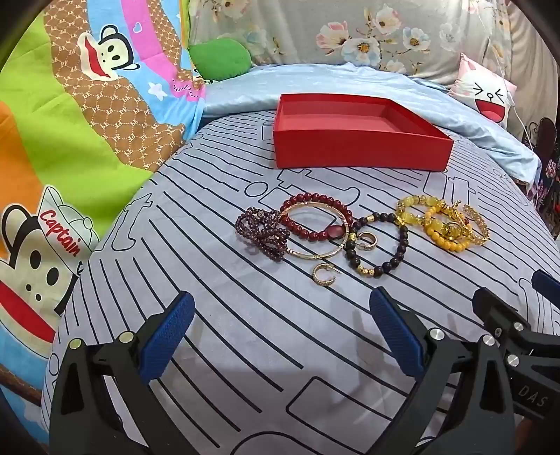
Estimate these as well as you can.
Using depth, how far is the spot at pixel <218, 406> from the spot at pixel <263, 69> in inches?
about 46.6 in
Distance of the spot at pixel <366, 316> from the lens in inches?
about 4.9 in
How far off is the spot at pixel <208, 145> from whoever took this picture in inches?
about 13.0 in
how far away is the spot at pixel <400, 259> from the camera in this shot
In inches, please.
about 5.9 in
